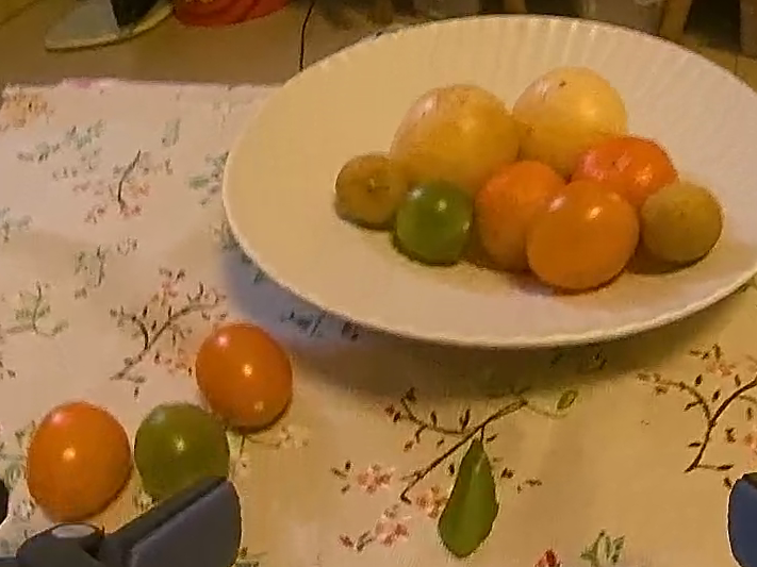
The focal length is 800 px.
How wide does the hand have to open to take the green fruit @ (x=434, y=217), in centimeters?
roughly 2.6 centimeters
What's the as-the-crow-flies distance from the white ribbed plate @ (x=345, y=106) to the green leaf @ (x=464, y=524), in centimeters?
roughly 19.1 centimeters
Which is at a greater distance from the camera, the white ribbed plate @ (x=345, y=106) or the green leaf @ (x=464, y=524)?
the white ribbed plate
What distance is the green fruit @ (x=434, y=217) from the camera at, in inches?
roughly 10.5 inches
